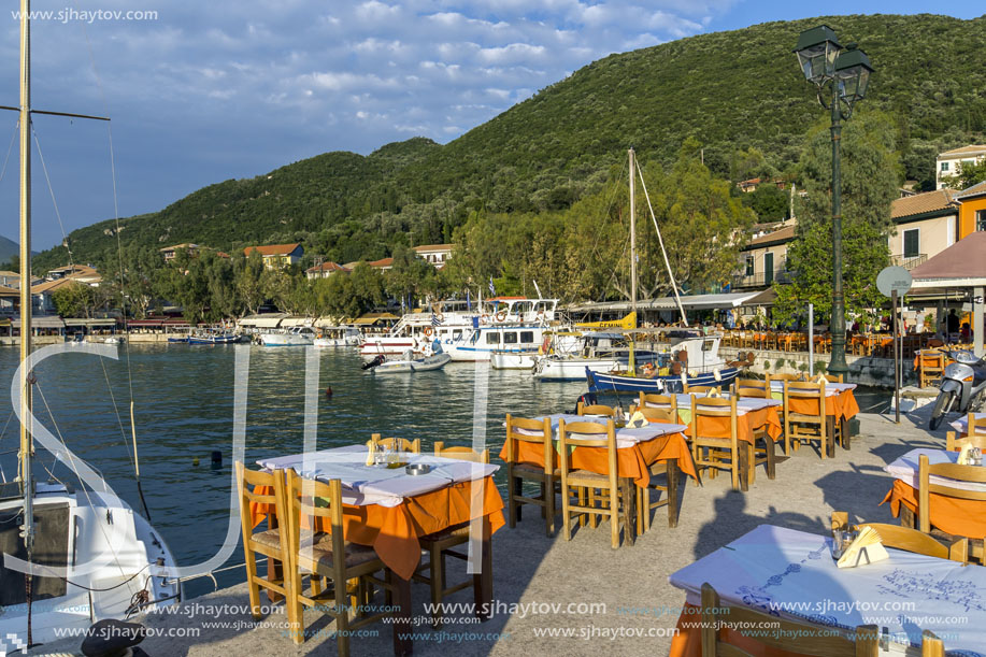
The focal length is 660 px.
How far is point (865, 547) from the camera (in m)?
3.04
